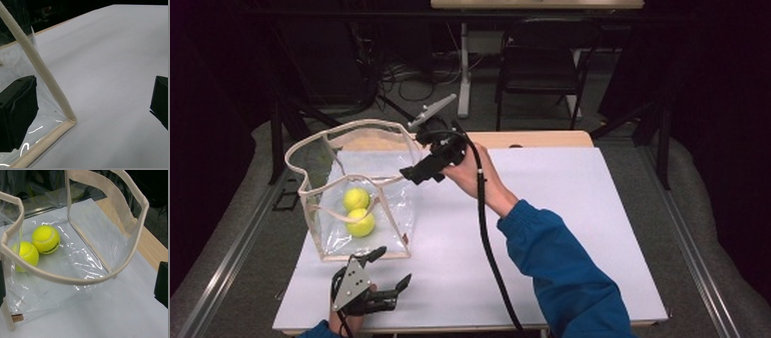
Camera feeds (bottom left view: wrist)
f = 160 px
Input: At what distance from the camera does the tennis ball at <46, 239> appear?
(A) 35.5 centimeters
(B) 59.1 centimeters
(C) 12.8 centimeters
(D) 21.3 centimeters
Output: A
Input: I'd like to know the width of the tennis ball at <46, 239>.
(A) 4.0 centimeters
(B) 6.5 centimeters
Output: B
